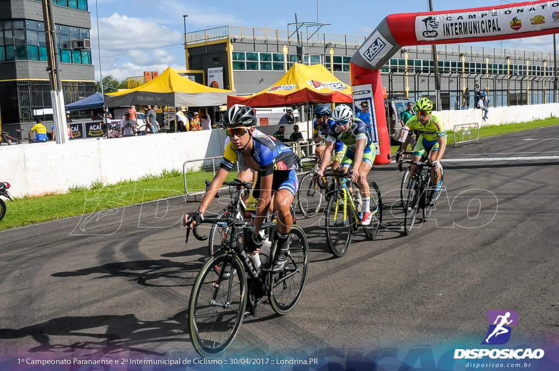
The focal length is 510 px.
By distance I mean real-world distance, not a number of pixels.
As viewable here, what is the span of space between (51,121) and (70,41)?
812cm

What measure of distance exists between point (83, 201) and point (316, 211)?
6018 mm

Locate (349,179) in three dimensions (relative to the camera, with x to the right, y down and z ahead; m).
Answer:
(1.04, -0.09, 7.61)

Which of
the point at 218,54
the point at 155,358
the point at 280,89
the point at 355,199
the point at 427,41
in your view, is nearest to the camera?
the point at 155,358

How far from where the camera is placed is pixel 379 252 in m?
7.23

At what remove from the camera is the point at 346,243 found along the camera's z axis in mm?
7152

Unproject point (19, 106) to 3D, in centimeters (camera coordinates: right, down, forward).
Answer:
(-1876, -574, 3703)

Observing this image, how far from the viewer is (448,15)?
47.4 feet

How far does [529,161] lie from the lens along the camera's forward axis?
15.9 meters

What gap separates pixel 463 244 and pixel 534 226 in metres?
1.61

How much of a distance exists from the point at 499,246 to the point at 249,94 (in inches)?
1913

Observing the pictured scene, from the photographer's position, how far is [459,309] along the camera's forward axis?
5020 millimetres

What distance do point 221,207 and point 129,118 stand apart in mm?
9978

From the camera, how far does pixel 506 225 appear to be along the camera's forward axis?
8.34 metres

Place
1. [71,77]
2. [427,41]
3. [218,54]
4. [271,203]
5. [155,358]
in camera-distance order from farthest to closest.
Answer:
[218,54], [71,77], [427,41], [271,203], [155,358]

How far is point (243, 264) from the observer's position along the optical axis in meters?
4.49

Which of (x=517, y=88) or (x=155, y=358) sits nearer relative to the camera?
(x=155, y=358)

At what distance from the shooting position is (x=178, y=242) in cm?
827

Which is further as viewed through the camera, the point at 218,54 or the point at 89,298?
the point at 218,54

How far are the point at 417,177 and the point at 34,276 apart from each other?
5904 millimetres

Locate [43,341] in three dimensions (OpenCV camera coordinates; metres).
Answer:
(-2.14, 1.41, 4.65)

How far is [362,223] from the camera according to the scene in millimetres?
7559

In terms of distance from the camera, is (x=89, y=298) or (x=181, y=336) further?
(x=89, y=298)
